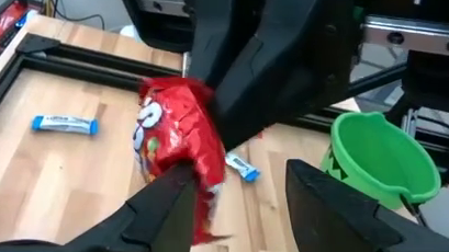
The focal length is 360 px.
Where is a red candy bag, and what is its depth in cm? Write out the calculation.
Pixel: (175, 136)
Edge pixels: (141, 169), (223, 151)
Span in the image = √((223 - 141)² + (169 - 151)²) = 84 px
Physical span ≈ 2.5 cm
Distance from the camera = focal length · physical span / span in the image = 360 · 2.5 / 84 = 10.7 cm
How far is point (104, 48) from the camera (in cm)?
72.3
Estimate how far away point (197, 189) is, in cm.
9.7
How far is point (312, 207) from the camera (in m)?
0.084
